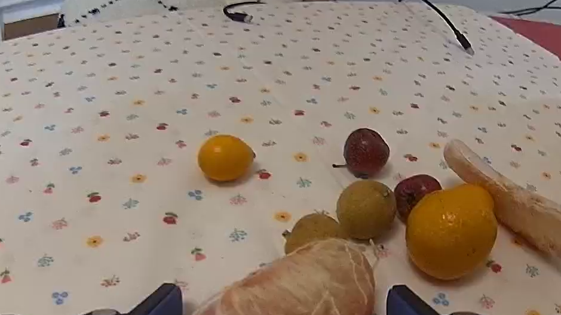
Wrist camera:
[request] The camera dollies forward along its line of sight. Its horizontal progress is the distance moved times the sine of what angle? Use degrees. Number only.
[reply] 55
